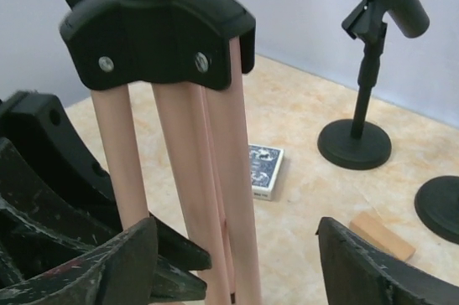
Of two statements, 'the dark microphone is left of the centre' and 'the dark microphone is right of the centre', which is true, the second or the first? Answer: The second
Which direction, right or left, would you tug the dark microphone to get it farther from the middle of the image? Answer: Right
